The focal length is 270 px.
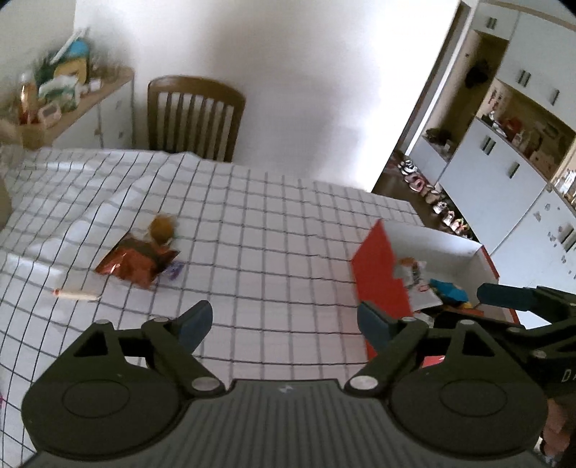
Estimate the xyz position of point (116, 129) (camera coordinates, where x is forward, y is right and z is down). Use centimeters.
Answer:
(86.6, -68.3, -45.3)

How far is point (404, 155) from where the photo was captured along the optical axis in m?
2.873

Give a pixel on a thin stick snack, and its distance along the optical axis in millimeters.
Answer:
(76,294), 288 millimeters

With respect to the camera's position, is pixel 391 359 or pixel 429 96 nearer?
pixel 391 359

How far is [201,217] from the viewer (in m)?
0.458

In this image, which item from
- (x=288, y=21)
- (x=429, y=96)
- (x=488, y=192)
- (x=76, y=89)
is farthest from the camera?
(x=429, y=96)

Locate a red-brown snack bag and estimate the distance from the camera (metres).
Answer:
(135,261), 0.313 metres

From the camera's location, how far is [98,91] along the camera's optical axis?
0.699 metres

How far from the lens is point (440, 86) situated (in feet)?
7.222

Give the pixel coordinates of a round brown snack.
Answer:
(162, 226)

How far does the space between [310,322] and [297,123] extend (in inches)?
40.03

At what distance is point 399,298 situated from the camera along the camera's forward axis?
1.056ft

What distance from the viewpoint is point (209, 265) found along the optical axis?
1.303 feet

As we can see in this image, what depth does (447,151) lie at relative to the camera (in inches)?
89.64

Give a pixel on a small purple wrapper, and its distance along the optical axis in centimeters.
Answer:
[175, 270], 36.7 centimeters

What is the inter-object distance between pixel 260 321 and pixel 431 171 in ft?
9.131

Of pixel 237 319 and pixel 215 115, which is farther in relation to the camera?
pixel 215 115

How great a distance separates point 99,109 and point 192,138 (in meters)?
0.471

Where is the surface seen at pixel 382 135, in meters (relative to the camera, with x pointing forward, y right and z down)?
(1.213, 0.484, -0.524)

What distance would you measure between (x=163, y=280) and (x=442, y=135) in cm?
312.9

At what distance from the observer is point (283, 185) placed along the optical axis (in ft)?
1.907
